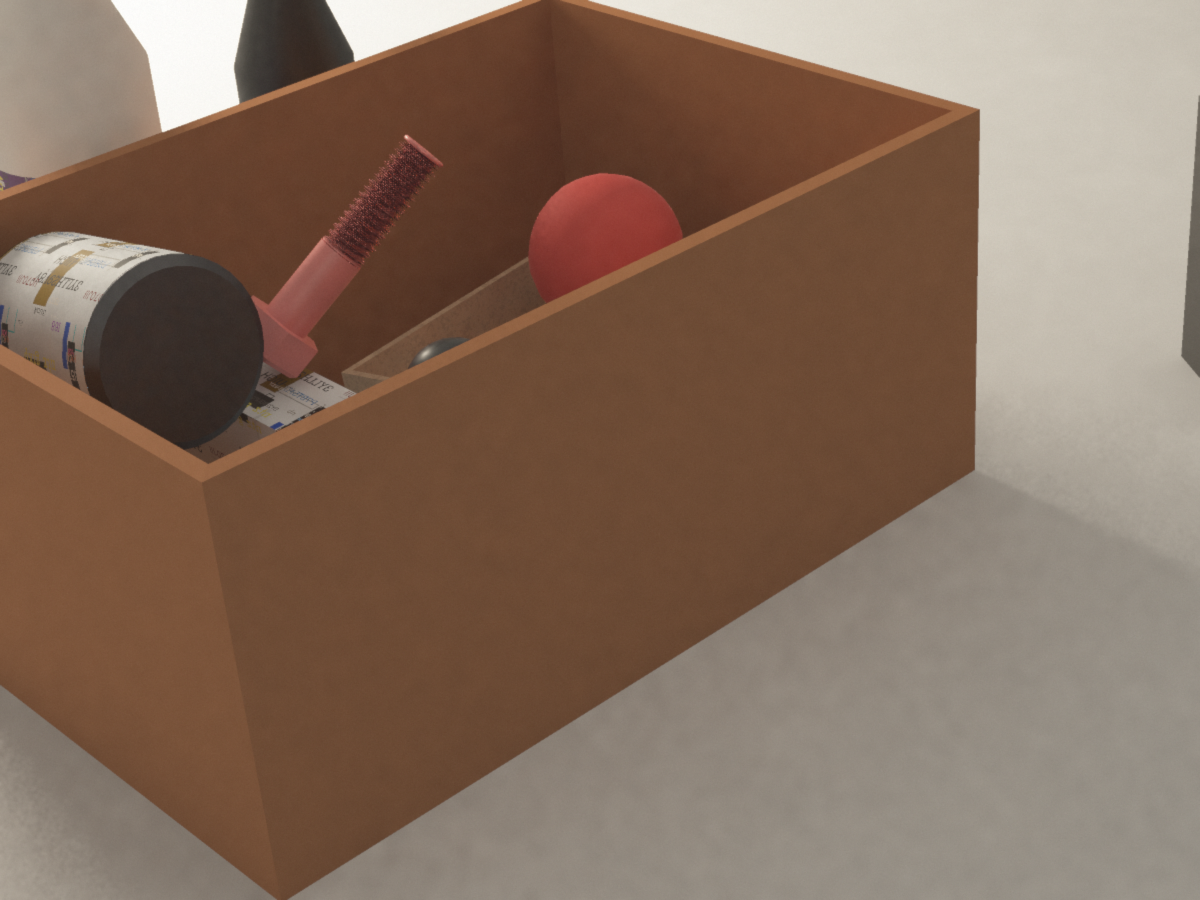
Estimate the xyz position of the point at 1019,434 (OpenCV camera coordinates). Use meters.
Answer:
(0.190, -0.007, 1.002)

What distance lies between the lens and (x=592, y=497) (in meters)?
0.806

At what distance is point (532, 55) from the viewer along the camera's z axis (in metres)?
1.059

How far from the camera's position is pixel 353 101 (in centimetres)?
99.3

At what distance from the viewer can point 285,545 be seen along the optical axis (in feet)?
2.330

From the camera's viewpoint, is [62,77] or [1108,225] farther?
[1108,225]

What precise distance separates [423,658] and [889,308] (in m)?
0.253

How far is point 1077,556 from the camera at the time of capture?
2.995ft

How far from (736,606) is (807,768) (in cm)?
10.1

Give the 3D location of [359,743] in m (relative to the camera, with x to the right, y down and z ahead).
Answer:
(-0.083, 0.102, 0.764)

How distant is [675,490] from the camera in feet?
2.750

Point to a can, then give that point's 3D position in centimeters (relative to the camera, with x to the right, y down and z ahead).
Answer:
(135, 330), at (-16.9, -4.4, 80.5)

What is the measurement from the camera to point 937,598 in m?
0.894

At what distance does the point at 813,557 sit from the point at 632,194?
17.4cm

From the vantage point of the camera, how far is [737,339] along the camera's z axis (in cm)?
83.4

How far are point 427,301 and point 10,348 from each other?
26.0cm

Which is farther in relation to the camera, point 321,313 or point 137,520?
point 321,313

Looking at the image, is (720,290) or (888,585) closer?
(720,290)
